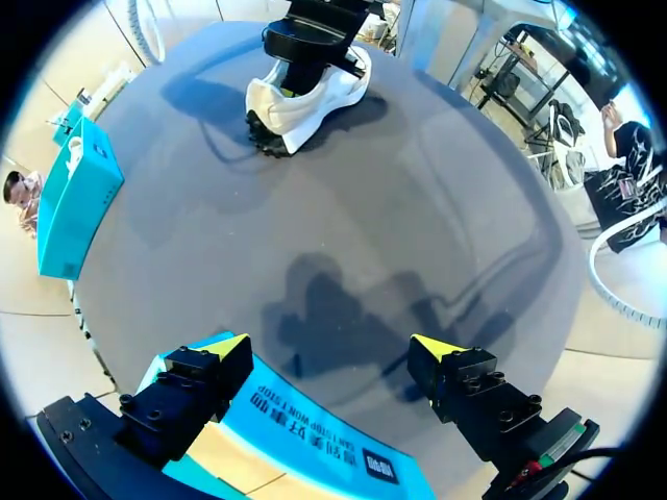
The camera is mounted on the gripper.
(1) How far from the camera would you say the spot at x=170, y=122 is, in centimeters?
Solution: 31.9 cm.
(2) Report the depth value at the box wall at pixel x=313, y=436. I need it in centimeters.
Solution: 17.2 cm.
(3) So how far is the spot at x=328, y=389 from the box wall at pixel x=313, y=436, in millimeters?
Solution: 82 mm.
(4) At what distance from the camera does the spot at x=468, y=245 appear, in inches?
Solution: 11.2 in.
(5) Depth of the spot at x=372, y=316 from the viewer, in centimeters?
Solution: 26.8 cm.
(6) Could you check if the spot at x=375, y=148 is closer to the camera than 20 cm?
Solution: No.
